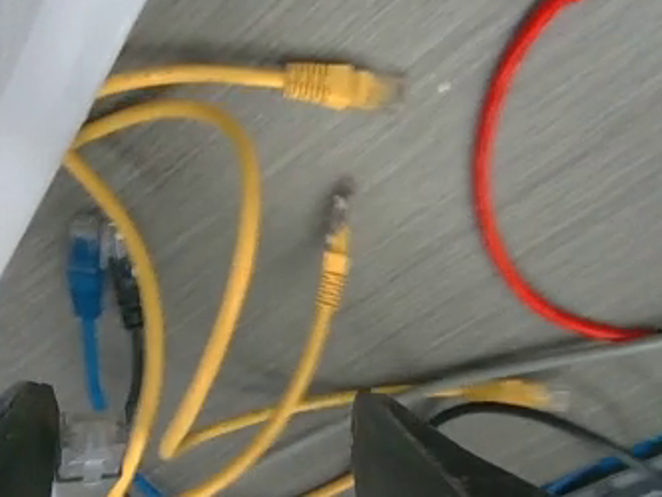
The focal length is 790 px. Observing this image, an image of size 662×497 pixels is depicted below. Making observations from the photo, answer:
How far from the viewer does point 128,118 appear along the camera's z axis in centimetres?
28.3

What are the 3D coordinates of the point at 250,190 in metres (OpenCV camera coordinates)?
(-0.030, -0.021, 0.288)

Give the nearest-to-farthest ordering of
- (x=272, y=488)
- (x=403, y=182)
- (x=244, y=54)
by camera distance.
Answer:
(x=244, y=54) → (x=403, y=182) → (x=272, y=488)

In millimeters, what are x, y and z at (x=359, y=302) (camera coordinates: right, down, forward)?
(12, 24, 344)

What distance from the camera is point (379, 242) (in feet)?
1.07

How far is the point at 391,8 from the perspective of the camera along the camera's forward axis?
273mm

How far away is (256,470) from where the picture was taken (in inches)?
16.00

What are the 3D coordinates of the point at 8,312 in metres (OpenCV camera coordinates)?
(-0.146, 0.029, 0.340)

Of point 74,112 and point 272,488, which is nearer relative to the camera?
point 74,112

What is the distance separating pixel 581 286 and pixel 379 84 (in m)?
0.13

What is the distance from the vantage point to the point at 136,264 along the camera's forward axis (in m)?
0.29

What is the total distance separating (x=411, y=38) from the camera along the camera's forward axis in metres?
0.28

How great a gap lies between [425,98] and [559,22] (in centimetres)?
4.9

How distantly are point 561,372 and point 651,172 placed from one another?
0.341ft

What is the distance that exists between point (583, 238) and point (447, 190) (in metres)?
0.06

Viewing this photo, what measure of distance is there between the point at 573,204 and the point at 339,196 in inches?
3.54

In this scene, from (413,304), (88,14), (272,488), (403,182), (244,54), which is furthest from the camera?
(272,488)

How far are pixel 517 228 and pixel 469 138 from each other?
0.152 feet

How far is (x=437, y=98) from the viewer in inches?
11.49

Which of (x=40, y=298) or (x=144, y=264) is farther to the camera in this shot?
(x=40, y=298)

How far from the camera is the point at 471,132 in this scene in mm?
300

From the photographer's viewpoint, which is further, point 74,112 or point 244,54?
point 244,54

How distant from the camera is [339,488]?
409mm
